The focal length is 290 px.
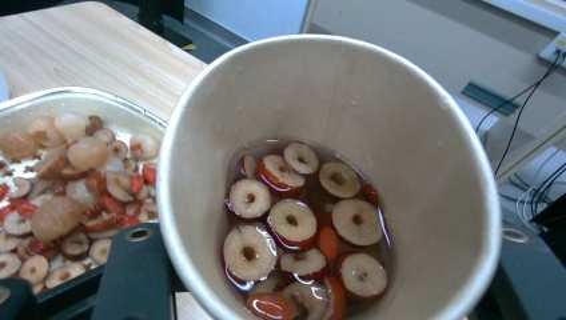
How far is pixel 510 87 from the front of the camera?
1142mm

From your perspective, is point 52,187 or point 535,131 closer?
point 52,187

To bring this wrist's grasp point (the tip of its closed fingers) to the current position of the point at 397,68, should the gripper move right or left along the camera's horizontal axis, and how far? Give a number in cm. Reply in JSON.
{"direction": "right", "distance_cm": 2.5}

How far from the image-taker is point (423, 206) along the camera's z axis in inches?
3.38

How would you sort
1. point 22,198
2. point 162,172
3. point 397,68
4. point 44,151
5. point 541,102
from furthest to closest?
1. point 541,102
2. point 44,151
3. point 22,198
4. point 397,68
5. point 162,172

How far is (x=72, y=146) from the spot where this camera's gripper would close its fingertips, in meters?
0.15

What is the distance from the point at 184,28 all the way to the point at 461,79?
4.934ft

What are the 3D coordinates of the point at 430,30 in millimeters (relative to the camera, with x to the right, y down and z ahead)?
(606, -532, 1178)

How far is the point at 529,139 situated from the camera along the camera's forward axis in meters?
1.23

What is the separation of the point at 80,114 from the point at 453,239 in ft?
0.78

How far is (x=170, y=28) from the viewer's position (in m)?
1.68

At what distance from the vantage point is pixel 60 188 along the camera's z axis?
0.579ft

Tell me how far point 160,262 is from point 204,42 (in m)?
1.82

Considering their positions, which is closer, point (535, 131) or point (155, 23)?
point (535, 131)

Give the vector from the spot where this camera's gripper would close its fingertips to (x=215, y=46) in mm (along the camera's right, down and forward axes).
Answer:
(-398, -671, 1574)

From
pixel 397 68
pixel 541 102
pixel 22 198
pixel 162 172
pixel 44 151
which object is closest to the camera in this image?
pixel 162 172

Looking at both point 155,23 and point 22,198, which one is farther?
point 155,23

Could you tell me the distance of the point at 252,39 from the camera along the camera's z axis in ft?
5.39

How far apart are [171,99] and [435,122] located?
0.41m

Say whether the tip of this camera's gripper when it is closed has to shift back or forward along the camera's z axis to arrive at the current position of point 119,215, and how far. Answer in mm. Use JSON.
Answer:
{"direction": "forward", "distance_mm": 67}

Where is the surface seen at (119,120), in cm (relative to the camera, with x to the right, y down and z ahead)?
(-12.7, -3.1, 22.6)

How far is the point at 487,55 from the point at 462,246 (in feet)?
4.49

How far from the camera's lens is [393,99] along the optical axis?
9.0 cm

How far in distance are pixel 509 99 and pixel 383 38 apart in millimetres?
569

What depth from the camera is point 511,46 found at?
106.7 cm

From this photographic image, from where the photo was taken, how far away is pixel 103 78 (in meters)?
0.42

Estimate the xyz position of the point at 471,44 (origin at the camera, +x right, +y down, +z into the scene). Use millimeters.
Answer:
(743, -452, 1128)
